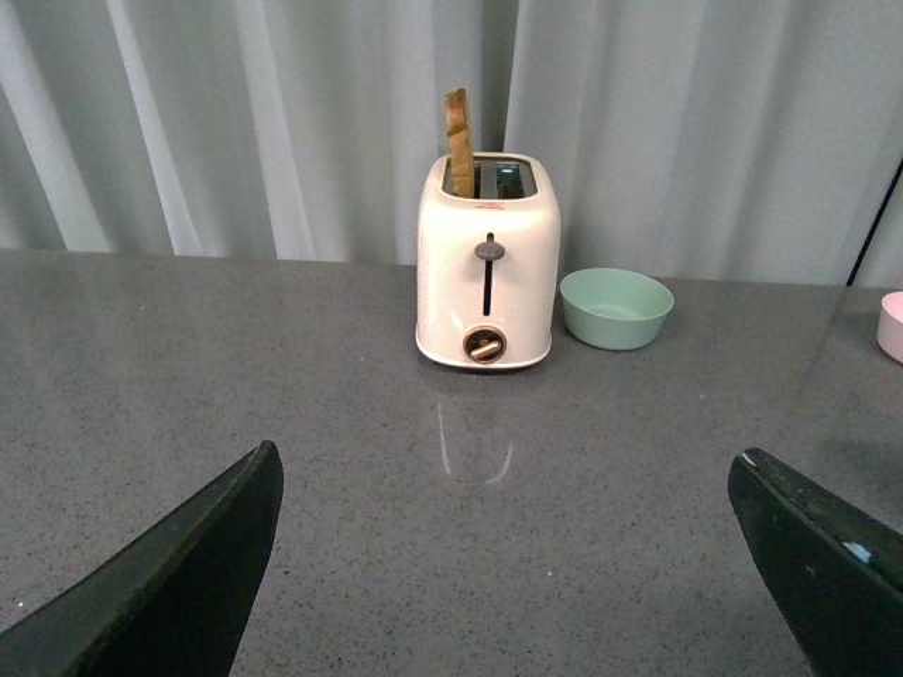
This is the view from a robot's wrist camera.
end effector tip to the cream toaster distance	37.7 cm
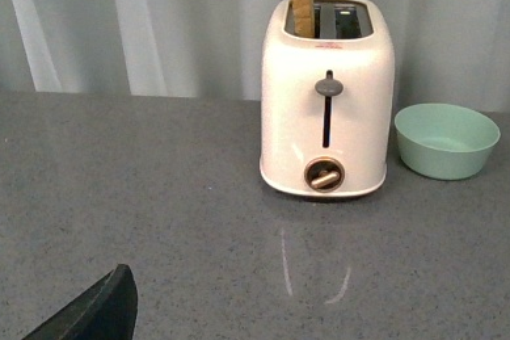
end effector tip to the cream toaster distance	37.6 cm
